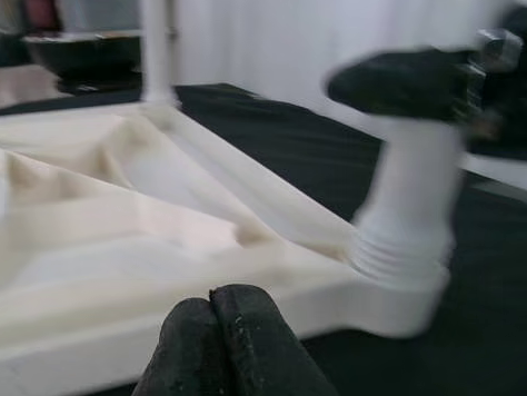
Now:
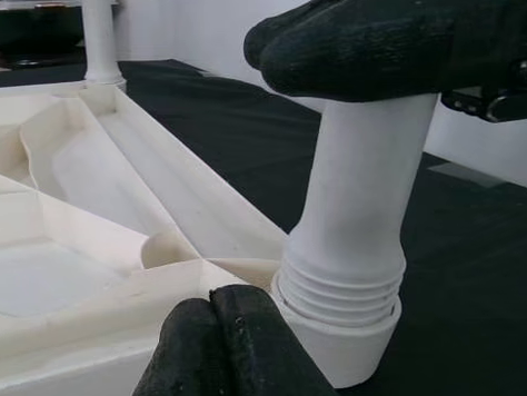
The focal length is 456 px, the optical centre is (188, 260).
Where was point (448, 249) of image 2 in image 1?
[490, 252]
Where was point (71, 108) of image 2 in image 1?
[136, 126]
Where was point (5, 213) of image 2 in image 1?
[103, 213]
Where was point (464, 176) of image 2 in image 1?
[506, 189]
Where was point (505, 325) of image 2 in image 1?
out of view
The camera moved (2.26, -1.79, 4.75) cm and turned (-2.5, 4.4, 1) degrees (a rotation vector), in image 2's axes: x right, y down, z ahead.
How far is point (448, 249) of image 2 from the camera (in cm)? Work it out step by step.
Same point in image 1: (490, 252)
Lens distortion: small
Without the rotation = (490, 252) rotated by (2.5, -4.4, -1) degrees = (442, 228)
Disparity in y = 228 − 249 = -21 px
Pixels from centre = 228 − 260 = -32 px
Depth = (focal length × move down − pixels from centre × move ahead) / disparity = (456 × (-1.79) − (-32) × 4.75) / (-21) = (-816.24 − (-152)) / (-21) = -664.24 / (-21) = 31.6 cm
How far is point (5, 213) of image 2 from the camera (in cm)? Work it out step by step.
Same point in image 1: (103, 213)
Lens distortion: small
Without the rotation = (103, 213) rotated by (2.5, -4.4, -1) degrees = (65, 194)
Disparity in x = 65 − 5 = 60 px
Pixels from centre = 65 − 188 = -123 px
Depth = (focal length × move right − pixels from centre × move ahead) / disparity = (456 × 2.26 − (-123) × 4.75) / 60 = (1030.56 − (-584.25)) / 60 = 1614.81 / 60 = 26.9 cm
